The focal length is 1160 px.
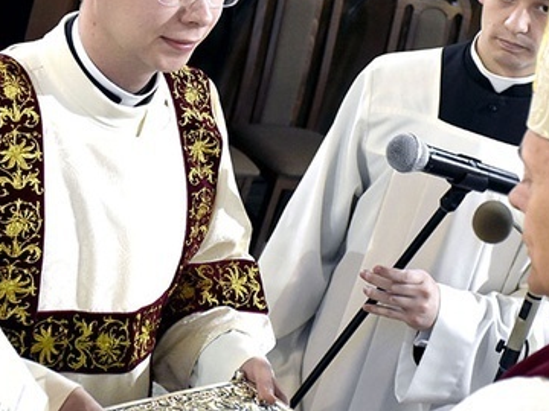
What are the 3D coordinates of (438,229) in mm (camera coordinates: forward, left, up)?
(2937, -412, -59)

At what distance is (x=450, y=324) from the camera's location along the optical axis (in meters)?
2.72

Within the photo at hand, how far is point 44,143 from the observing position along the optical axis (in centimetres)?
225

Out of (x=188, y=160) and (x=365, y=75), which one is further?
(x=365, y=75)

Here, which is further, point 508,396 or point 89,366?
point 89,366

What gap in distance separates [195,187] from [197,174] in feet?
0.10

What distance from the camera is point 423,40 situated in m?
5.50

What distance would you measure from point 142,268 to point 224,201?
32cm

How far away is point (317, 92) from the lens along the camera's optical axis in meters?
5.46

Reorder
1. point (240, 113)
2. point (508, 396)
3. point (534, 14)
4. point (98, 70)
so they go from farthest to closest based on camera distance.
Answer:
point (240, 113) → point (534, 14) → point (98, 70) → point (508, 396)

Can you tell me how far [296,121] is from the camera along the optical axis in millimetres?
5531

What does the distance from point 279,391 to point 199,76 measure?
29.3 inches

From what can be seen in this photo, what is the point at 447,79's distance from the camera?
120 inches

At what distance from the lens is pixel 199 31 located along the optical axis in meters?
2.27

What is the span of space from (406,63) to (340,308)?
26.7 inches

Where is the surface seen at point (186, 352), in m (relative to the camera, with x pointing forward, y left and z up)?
(2.51, 0.19, -0.32)

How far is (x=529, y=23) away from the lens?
9.33 ft

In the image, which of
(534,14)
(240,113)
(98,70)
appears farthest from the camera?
(240,113)

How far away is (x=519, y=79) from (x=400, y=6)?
253 cm

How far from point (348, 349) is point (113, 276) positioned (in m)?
0.87

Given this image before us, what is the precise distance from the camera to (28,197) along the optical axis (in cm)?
222

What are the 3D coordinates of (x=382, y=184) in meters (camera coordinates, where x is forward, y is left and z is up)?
(2.95, -0.27, 0.05)

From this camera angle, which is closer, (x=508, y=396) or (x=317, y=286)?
(x=508, y=396)
